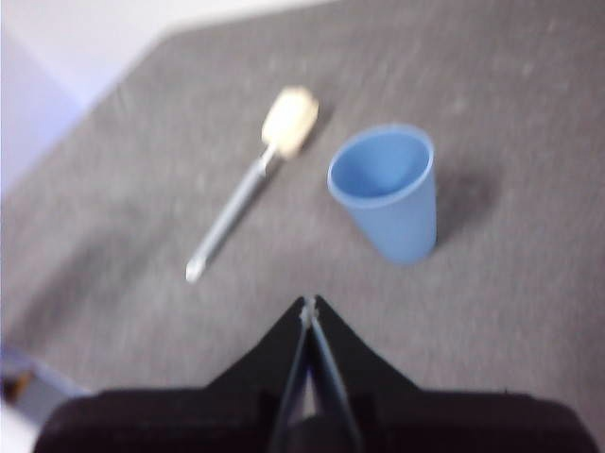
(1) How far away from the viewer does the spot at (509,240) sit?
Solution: 366 mm, roughly.
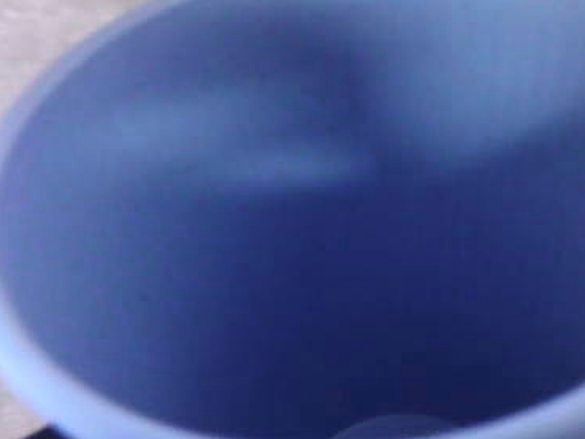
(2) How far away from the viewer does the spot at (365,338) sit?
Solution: 144 mm, roughly.
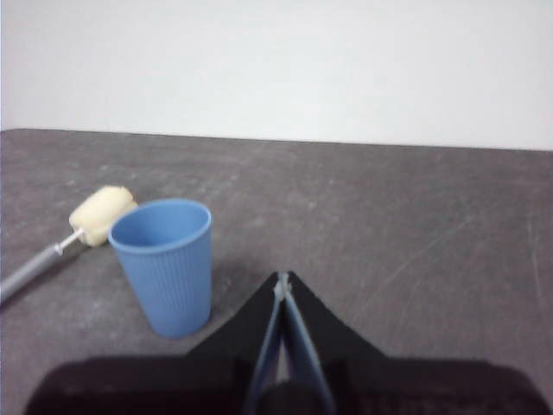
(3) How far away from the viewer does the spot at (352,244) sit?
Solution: 473 mm, roughly.
